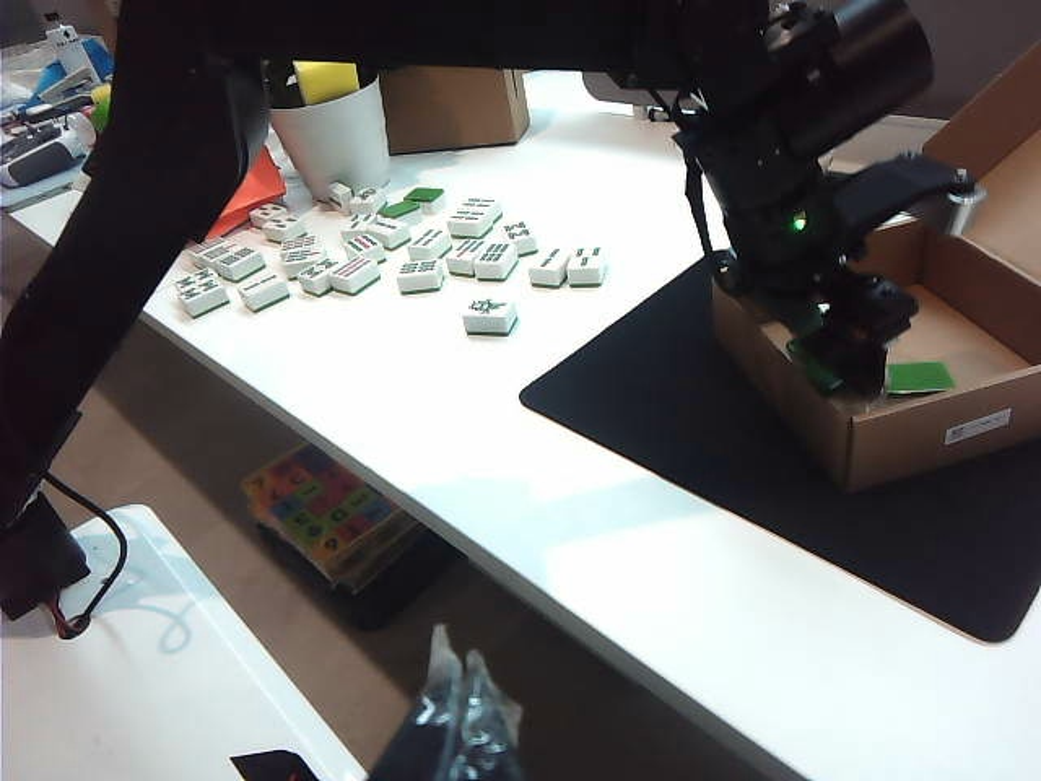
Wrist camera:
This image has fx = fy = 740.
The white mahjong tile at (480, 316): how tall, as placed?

23 mm

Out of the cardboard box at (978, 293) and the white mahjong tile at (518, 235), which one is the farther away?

the white mahjong tile

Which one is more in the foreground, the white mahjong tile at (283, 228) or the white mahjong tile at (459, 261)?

the white mahjong tile at (459, 261)

